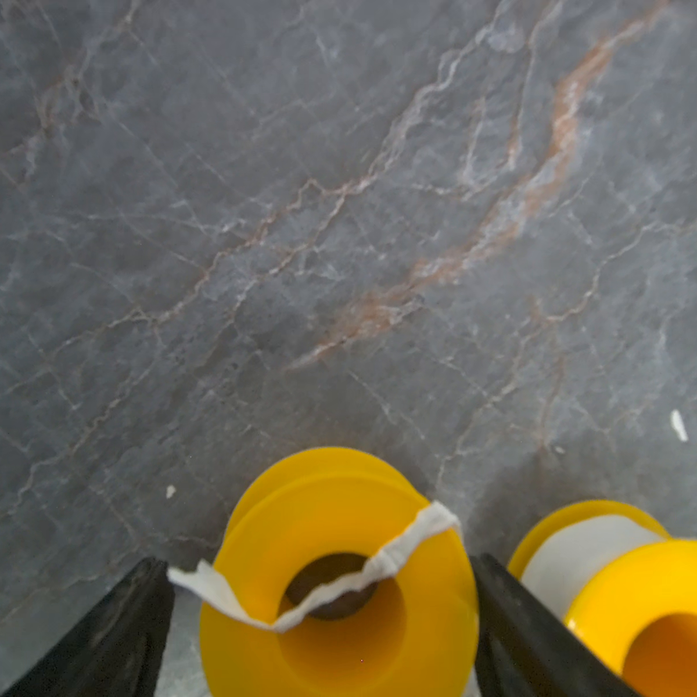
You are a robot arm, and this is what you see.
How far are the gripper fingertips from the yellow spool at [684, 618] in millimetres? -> Around 88 mm
